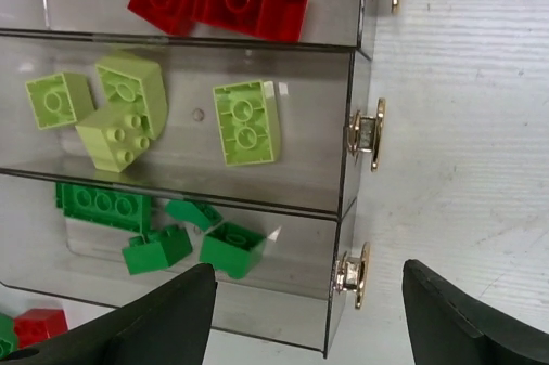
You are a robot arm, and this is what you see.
1. Q: lateral offset of the green brick at (245, 106) from the end effector's fingertips. Roughly is fine.
Left by 4 cm
2. Project the fingertip-to-green brick at (245, 106) vector onto the approach axis: how long is it? Roughly is fine.
13 cm
